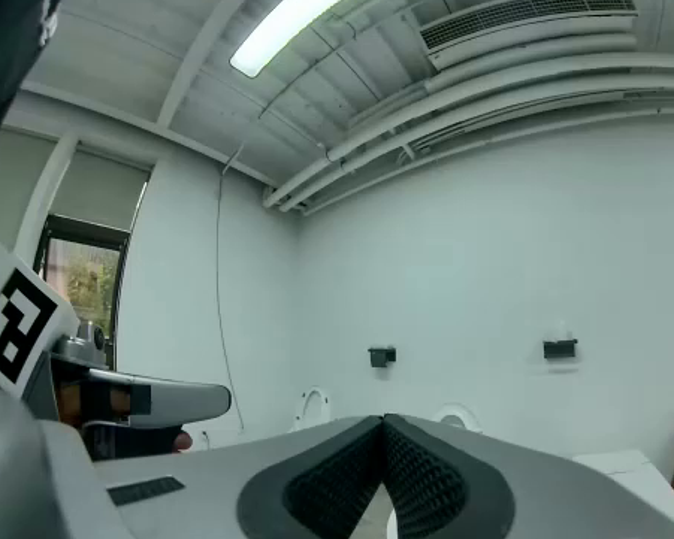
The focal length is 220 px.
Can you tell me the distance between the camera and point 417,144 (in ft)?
5.232

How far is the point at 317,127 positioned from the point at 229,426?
2.623m

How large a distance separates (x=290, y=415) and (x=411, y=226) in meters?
2.054

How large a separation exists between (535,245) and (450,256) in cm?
53.1

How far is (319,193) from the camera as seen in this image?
257.2 cm

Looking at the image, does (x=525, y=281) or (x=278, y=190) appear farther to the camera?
(x=278, y=190)

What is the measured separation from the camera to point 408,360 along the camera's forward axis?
4.573 feet

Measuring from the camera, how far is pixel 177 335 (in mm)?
1586

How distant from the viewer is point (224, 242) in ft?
6.730

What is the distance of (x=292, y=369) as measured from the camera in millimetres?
2143

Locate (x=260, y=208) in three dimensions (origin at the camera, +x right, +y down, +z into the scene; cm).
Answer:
(-79.0, -63.7, 238.2)

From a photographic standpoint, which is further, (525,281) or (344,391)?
(344,391)

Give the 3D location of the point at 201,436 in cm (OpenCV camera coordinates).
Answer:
(-113.9, 123.9, 142.2)

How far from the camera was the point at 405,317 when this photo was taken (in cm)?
148.8

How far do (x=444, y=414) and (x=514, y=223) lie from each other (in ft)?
3.888

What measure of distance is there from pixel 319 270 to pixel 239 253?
29.82 inches

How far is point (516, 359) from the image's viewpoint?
0.935 metres

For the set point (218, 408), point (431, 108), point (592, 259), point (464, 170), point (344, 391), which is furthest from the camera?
point (344, 391)

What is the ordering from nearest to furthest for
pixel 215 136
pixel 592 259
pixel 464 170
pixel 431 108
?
pixel 592 259
pixel 431 108
pixel 464 170
pixel 215 136

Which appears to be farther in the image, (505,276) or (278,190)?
(278,190)

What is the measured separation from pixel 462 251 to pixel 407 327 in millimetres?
633

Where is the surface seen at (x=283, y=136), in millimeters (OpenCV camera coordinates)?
(-511, -1202, 2000)

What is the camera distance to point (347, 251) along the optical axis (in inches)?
79.92
